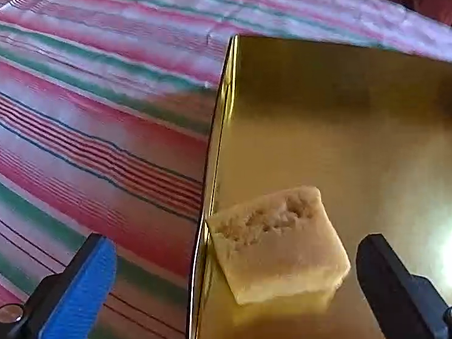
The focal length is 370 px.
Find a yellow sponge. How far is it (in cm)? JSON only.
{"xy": [280, 245], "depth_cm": 19.6}
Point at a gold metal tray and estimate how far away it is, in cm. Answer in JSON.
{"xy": [365, 82], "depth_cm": 34.3}
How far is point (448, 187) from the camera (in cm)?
27.6
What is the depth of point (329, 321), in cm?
20.0
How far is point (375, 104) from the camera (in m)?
0.342
